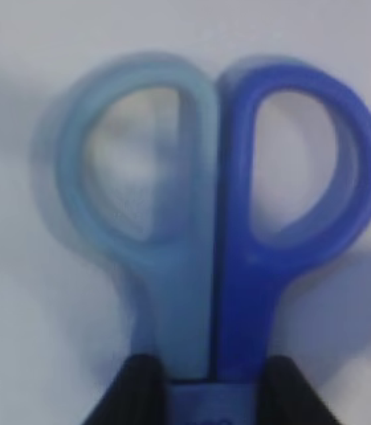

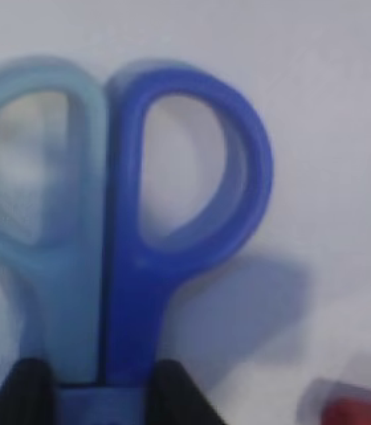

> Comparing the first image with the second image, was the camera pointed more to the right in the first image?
No
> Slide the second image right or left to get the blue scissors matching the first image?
Right
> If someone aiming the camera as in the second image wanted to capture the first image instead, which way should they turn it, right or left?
Left
